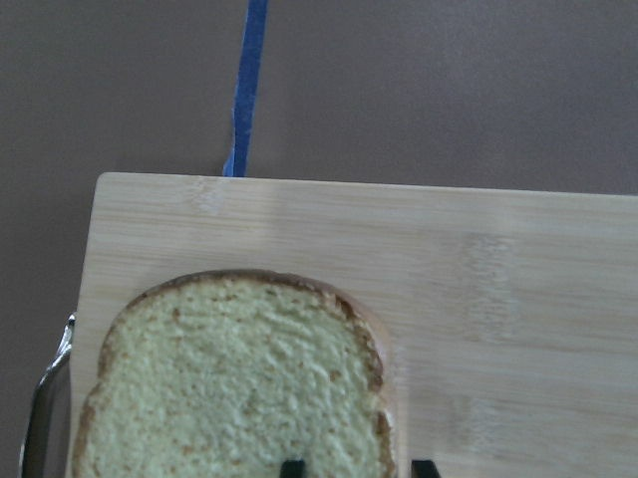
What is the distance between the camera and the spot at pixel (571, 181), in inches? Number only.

7.1

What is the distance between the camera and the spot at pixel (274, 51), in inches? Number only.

8.3

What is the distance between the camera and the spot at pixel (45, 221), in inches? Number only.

8.6

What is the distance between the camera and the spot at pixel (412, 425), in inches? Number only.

6.4

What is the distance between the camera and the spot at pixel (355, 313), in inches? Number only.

6.0

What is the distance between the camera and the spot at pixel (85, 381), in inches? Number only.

7.4

